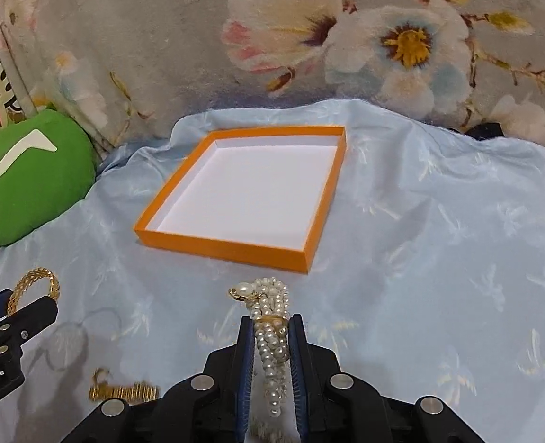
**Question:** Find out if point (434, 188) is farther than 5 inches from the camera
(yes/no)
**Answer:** yes

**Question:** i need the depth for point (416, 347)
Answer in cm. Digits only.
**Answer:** 17.9

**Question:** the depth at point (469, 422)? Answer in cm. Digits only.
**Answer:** 12.4

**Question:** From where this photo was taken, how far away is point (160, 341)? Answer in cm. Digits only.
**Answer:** 21.8

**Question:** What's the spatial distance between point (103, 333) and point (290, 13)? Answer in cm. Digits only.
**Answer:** 43.7

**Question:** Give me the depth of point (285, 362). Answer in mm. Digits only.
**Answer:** 115

